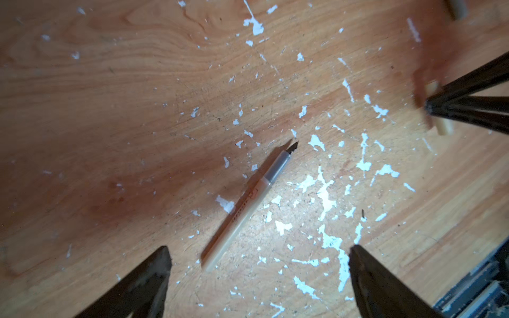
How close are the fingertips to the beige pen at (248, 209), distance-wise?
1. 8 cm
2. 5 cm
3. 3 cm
2
